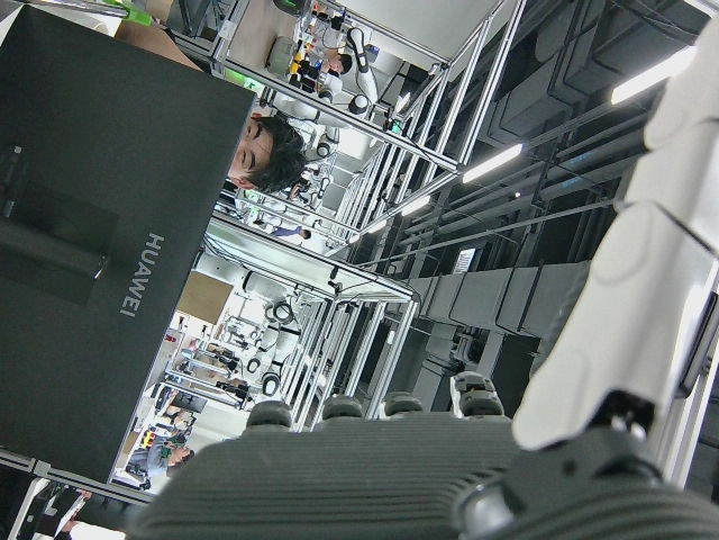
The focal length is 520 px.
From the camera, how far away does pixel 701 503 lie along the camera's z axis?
0.217ft

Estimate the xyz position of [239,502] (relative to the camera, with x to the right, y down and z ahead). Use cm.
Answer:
(-1.9, 3.5, 8.1)

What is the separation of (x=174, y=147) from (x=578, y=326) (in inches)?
25.79

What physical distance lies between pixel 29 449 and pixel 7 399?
0.07 metres

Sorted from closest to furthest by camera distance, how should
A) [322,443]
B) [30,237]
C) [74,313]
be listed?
[322,443] < [30,237] < [74,313]

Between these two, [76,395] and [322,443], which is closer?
[322,443]

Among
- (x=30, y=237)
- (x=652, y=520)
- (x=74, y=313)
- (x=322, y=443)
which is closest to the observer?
(x=652, y=520)

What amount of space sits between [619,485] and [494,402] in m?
0.11

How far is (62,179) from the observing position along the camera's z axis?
0.64 m

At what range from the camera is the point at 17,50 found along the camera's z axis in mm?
651

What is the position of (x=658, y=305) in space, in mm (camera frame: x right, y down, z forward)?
(42, 4, 74)

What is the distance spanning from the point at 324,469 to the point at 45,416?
2.280 feet

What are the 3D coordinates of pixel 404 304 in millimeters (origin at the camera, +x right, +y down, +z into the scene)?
(197, 136, 2330)

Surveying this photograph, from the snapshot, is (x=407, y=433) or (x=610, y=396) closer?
(x=610, y=396)

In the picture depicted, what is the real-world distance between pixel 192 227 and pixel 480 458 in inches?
24.47

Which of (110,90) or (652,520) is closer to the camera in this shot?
(652,520)

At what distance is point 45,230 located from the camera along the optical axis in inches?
25.19

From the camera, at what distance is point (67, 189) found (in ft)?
2.10

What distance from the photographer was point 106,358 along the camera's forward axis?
0.65 meters

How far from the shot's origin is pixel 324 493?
8.2 cm

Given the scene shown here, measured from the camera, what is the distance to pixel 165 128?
0.65 metres

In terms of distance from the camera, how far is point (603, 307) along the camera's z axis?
3.04 inches
